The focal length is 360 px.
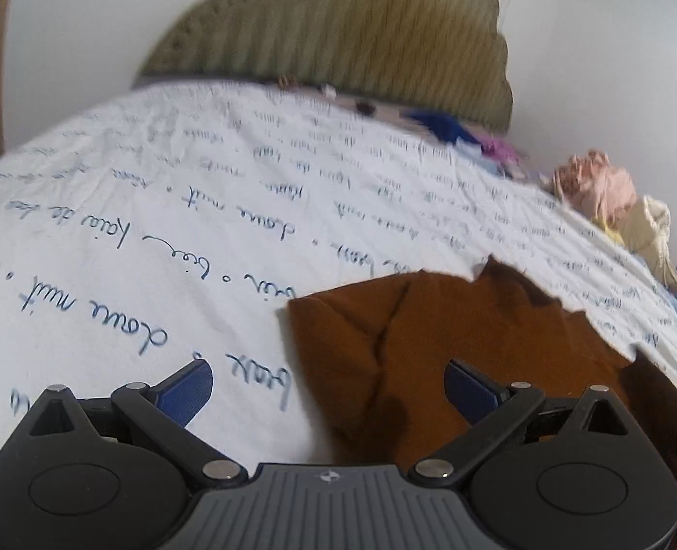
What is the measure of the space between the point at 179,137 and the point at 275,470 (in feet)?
1.260

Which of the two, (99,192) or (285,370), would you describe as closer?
(285,370)

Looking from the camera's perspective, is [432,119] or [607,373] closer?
[607,373]

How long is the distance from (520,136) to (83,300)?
2557 mm

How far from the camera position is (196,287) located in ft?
0.698

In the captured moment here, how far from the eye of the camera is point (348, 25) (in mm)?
1025

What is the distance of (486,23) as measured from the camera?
136.2 cm

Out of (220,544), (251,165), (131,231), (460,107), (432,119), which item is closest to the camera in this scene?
(220,544)

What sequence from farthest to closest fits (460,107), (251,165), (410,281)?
(460,107) → (251,165) → (410,281)

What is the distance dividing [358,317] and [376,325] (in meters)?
0.014

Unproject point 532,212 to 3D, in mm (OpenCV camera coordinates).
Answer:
(356, -114, 591)

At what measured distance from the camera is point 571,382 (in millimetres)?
262

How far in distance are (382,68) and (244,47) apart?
1.902 feet

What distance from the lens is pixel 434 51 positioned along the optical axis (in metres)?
1.316

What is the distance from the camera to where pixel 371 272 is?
29.5 centimetres

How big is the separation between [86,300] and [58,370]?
0.157ft

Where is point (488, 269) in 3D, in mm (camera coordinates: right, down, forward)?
(151, -5, 345)

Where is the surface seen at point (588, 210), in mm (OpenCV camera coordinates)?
(739, -190, 872)

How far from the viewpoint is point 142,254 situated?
0.685ft

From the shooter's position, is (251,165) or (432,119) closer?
(251,165)

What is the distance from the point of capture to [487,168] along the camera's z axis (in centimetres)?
90.4

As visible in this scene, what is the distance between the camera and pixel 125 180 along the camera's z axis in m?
0.253

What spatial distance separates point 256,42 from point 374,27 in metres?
0.464
